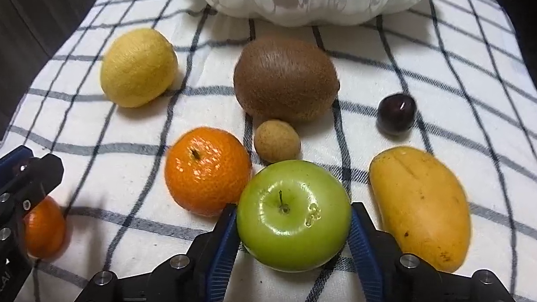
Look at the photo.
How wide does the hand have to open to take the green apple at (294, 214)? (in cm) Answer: To grasp the green apple at (294, 214), the gripper must open about 4.6 cm.
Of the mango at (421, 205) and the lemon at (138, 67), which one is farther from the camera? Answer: In this photo, of the lemon at (138, 67) and the mango at (421, 205), the more distant one is the lemon.
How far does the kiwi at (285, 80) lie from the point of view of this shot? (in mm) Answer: The distance from the camera to the kiwi at (285, 80) is 143 mm.
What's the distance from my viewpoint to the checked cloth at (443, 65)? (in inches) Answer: The checked cloth at (443, 65) has a depth from the camera of 8.1 in.
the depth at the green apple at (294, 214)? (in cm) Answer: In this image, the depth of the green apple at (294, 214) is roughly 9.7 cm.
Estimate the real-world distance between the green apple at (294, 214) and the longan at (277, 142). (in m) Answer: The distance from the green apple at (294, 214) to the longan at (277, 142) is 0.057 m.
